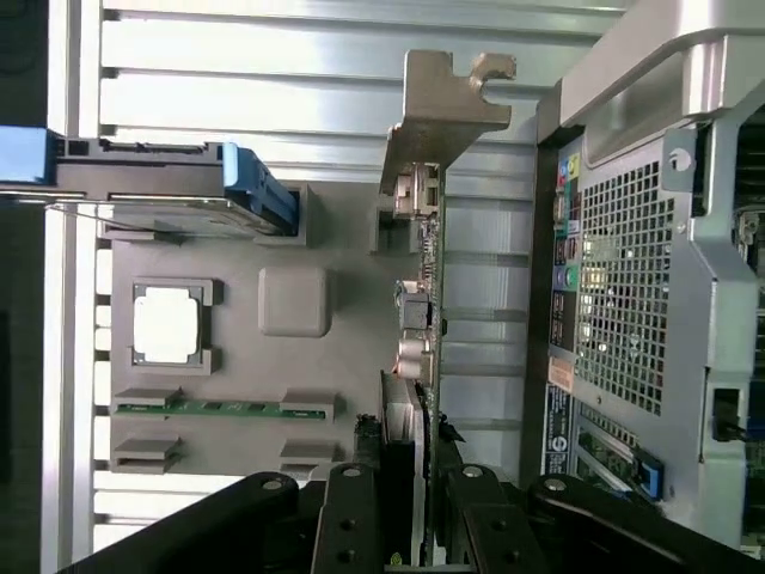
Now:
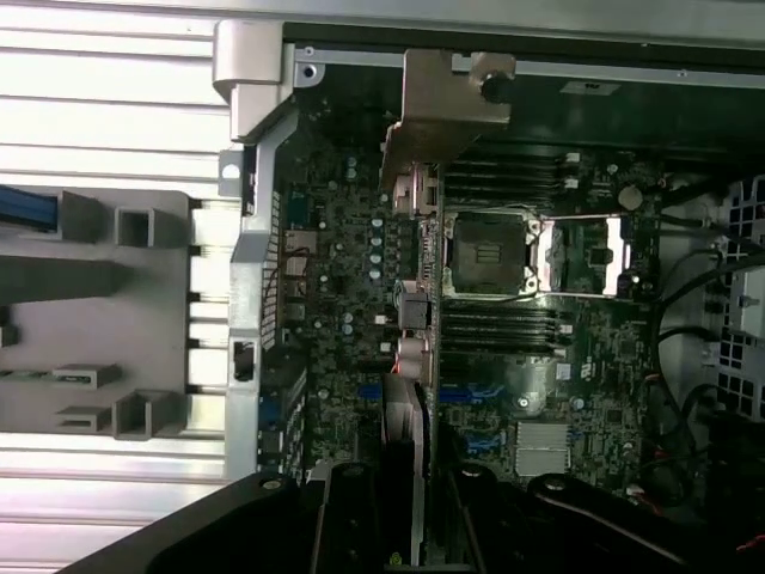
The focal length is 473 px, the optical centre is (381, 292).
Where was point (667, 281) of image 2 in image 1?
out of view
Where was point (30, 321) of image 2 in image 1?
[233, 342]
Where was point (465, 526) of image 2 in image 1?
on the gripper
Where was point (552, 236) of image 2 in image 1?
out of view
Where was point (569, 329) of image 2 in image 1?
out of view
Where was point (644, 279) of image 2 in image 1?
out of view
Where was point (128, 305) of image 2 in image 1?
[354, 323]
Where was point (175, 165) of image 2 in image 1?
hidden
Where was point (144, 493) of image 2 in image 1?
hidden
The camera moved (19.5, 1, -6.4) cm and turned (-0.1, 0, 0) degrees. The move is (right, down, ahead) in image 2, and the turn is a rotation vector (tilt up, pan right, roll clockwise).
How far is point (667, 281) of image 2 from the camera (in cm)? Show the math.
Match in image 1: out of view, so can't triangulate
Depth ≈ 39.0 cm
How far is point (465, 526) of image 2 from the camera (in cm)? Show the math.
Match in image 1: it moves with the camera, so can't triangulate
Depth ≈ 8.5 cm
